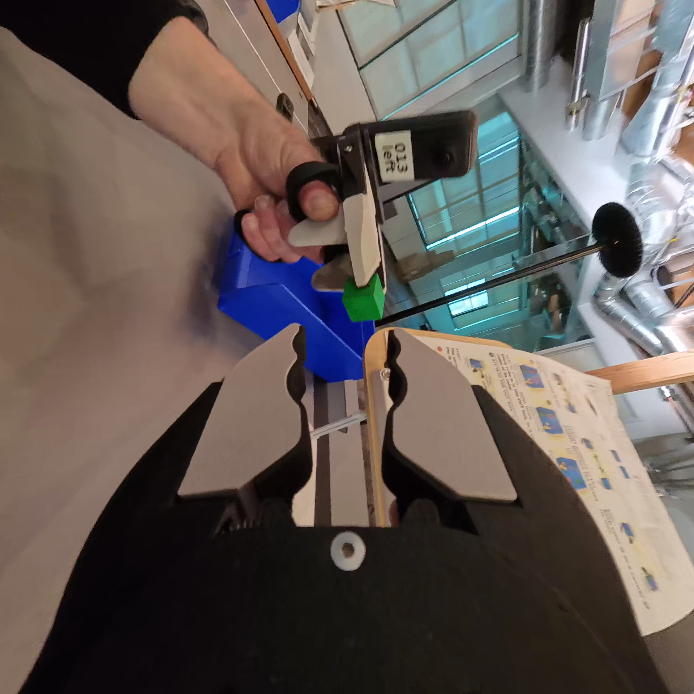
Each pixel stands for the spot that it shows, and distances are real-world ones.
- What's the length of the vector from pixel 427,416 to pixel 644,326?
- 4.02 m
- How far back from the lens is pixel 427,416?
- 0.08 m
- What depth would a depth sensor at the camera report for pixel 103,138?
- 0.28 m
- Which is nearer to us in this shot, pixel 422,4 or pixel 681,302?
- pixel 681,302
